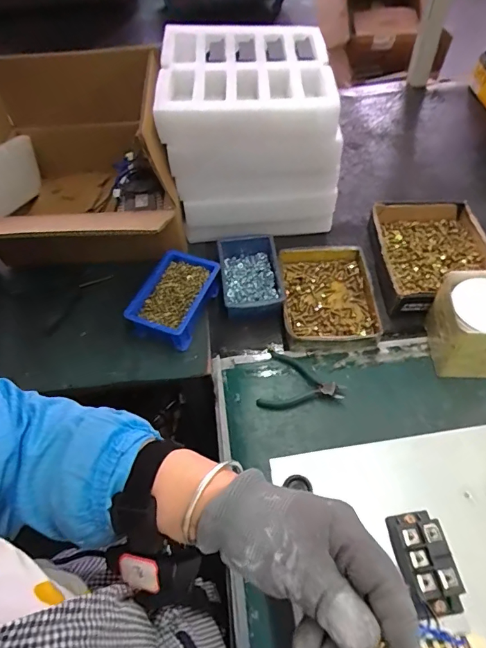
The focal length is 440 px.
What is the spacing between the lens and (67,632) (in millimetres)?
225

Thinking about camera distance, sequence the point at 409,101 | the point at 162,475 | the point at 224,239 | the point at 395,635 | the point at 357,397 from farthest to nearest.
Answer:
the point at 409,101, the point at 224,239, the point at 357,397, the point at 162,475, the point at 395,635

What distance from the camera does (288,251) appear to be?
724 mm

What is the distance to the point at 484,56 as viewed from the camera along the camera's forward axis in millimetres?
1023

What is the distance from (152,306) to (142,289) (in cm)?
3.0

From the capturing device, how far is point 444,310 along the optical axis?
0.59 meters

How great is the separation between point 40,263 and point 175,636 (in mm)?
586

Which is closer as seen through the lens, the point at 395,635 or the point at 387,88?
the point at 395,635

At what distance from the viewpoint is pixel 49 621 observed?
0.22 m

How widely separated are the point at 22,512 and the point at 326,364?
0.44 meters

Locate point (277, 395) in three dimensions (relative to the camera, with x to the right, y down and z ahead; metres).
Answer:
(0.049, 0.100, 0.613)

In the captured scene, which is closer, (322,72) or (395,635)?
(395,635)

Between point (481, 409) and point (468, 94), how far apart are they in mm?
852

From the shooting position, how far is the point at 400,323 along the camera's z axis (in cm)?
67.9

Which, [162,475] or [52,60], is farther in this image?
[52,60]

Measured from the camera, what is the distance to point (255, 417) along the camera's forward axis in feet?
1.97

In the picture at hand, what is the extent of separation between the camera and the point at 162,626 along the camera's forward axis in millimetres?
364

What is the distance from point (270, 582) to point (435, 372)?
44.4cm

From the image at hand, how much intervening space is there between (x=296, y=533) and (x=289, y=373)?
37.7 centimetres

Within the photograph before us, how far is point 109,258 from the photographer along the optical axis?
729mm

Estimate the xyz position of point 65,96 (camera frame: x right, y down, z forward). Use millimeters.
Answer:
(-345, -443, 847)

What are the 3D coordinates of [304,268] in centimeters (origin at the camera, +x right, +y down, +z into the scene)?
(10.4, -9.3, 73.0)

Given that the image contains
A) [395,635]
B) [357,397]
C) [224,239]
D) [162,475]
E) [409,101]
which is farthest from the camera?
[409,101]
